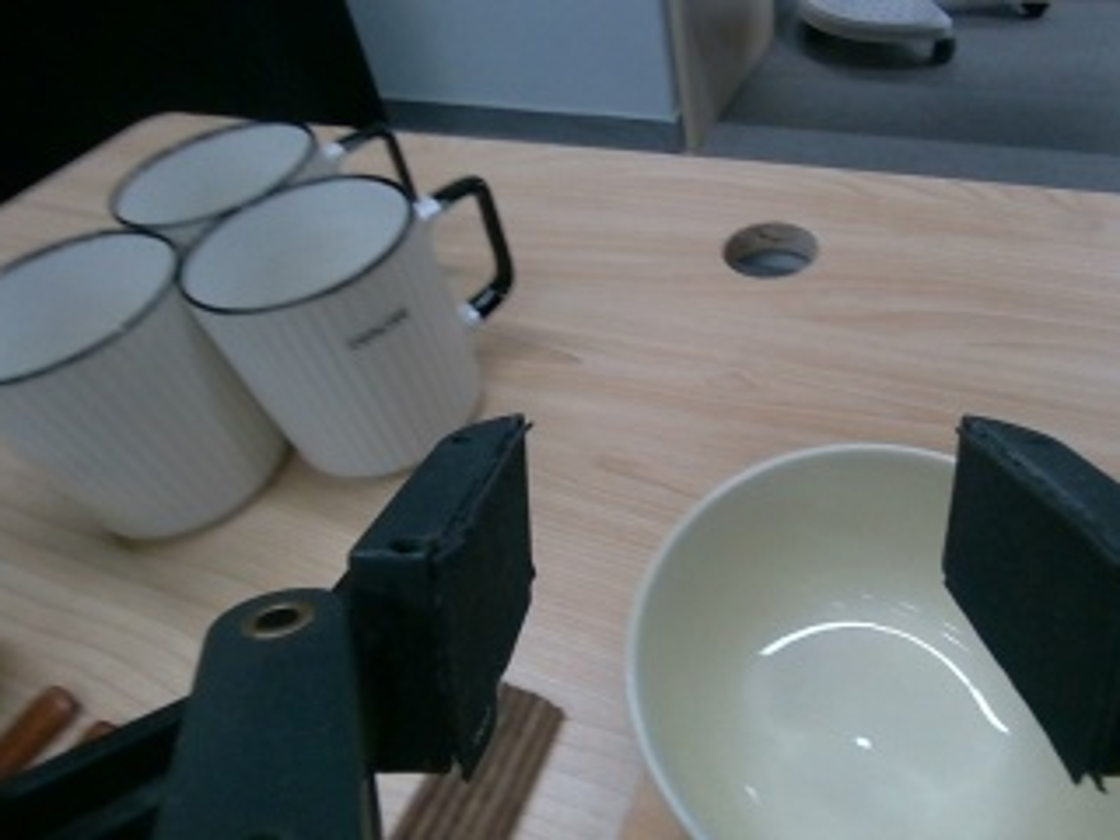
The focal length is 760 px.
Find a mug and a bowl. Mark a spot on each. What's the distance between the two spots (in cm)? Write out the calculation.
Mug: at (78, 362), depth: about 24.4 cm
Bowl: at (838, 726), depth: about 22.2 cm
Difference in the image plane: about 26.4 cm
Depth difference = 24.4 - 22.2 = 2.2 cm
Distance = sqrt(difference in the image plane^2 + depth difference^2) = sqrt(26.4^2 + 2.2^2) = 26.5 cm
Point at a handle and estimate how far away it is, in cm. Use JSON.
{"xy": [488, 299], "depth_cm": 35.2}
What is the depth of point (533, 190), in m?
0.467
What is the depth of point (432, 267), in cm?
28.9
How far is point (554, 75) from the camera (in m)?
1.622
